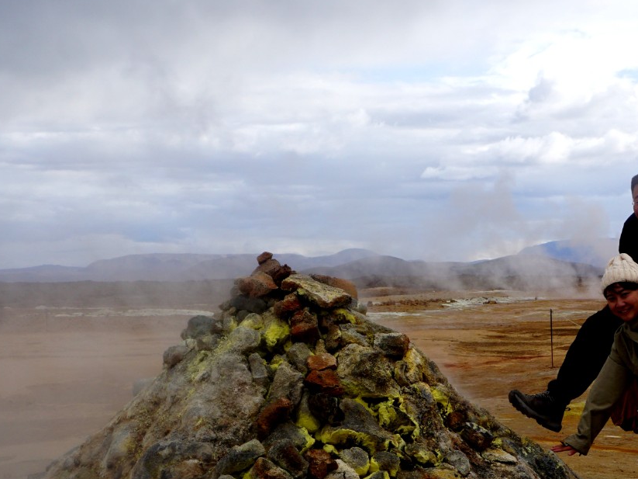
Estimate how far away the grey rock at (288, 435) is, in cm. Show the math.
Endpoints: (265, 440), (313, 442)
True span ≈ 26.3 cm
Span in pixels = sqrt((313 - 265)^2 + (442 - 440)^2) = 48 px
Focal length ≈ 800 px
Depth = focal length * true span / span in pixels = 800 * 26.3 / 48 = 438.3 cm
